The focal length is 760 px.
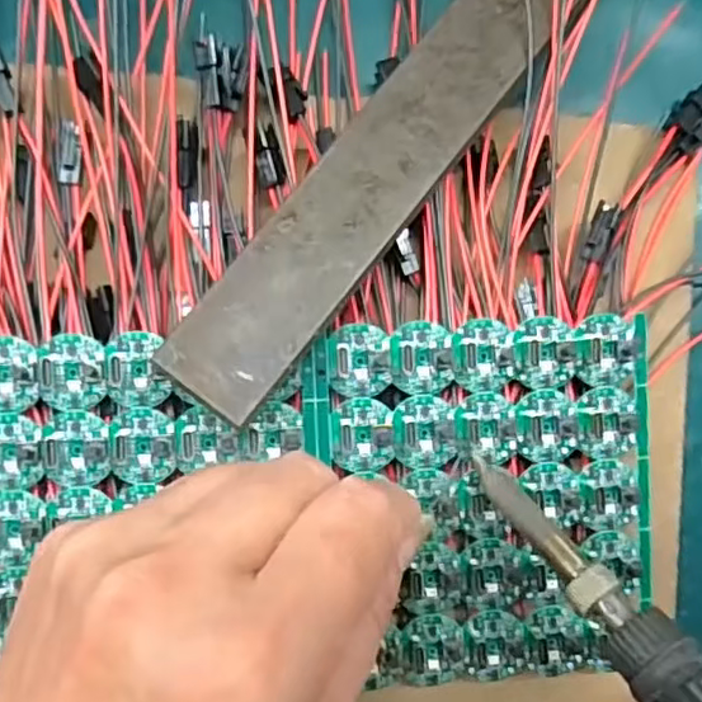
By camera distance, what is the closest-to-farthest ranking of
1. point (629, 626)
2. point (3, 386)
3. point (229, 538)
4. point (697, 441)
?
point (229, 538), point (629, 626), point (3, 386), point (697, 441)

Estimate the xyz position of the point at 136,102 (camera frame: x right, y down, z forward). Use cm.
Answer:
(-6.4, -7.3, 23.1)

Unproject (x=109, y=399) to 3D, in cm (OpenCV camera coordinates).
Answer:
(-6.9, 1.4, 21.9)

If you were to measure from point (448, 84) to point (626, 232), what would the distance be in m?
0.074

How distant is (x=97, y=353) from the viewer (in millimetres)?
219

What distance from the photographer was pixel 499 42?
0.760 feet

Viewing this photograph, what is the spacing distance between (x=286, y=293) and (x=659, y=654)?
0.127 m

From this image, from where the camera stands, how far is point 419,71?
0.740 feet

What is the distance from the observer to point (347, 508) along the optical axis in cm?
16.0

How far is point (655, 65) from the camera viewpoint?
26.5cm

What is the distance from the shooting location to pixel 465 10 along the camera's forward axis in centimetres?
23.4

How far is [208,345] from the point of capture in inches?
7.88

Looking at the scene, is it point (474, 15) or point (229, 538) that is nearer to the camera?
point (229, 538)

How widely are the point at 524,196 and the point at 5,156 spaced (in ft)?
0.503

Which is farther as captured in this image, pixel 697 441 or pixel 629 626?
pixel 697 441

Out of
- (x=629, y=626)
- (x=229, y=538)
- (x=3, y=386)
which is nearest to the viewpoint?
(x=229, y=538)

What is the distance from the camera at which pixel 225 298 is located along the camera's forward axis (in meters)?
0.204

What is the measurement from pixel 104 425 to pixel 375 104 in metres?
0.120

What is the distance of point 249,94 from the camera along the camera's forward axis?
22.9cm

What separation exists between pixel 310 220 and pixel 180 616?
0.115m

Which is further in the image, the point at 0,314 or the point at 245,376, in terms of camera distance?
the point at 0,314

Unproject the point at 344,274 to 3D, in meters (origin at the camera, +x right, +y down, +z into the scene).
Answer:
(-0.002, -0.020, 0.209)

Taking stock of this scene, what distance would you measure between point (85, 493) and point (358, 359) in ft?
0.287
